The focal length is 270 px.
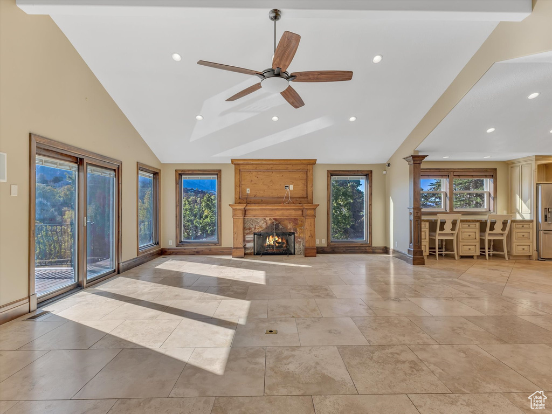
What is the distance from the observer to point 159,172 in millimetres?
7199

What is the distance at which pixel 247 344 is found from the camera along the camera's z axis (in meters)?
2.53

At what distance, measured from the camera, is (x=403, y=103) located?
16.9 ft

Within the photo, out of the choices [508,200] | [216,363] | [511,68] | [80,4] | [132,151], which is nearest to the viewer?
[216,363]

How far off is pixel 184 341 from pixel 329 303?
1.88 meters

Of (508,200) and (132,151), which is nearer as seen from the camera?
(132,151)

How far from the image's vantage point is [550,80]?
4027 mm

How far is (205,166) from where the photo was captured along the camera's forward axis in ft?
24.3

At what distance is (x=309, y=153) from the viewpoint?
6992 millimetres

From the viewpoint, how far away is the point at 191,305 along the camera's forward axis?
354 cm

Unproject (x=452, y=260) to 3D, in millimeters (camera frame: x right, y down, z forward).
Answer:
(4214, 1284, 6527)

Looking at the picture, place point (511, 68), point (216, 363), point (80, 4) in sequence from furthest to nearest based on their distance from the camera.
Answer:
point (511, 68) > point (80, 4) > point (216, 363)

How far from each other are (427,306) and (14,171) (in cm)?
526

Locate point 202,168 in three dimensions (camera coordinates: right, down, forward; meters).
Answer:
(-1.99, -1.04, 7.39)

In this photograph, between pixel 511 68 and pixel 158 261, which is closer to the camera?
pixel 511 68

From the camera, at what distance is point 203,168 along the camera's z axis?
7.39 meters

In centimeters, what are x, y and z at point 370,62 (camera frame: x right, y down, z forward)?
(147, -223, 422)

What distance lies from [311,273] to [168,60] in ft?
14.3

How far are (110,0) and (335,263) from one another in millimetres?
5660

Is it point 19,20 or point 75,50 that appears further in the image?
point 75,50

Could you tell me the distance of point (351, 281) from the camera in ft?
15.4

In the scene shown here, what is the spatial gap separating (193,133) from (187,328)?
14.4 feet

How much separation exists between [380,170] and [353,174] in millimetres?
749
